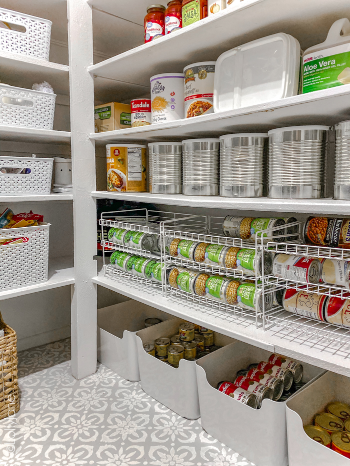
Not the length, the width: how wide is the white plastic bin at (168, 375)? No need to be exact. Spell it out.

twenty-nine centimetres

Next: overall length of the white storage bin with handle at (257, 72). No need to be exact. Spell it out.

twenty-three centimetres

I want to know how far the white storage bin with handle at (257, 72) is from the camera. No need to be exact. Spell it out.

one hundred twenty-two centimetres

